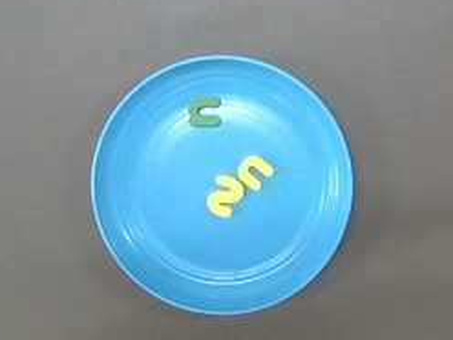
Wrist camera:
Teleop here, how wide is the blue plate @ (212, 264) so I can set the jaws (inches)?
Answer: 7.7
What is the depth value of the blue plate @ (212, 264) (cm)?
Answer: 55.4
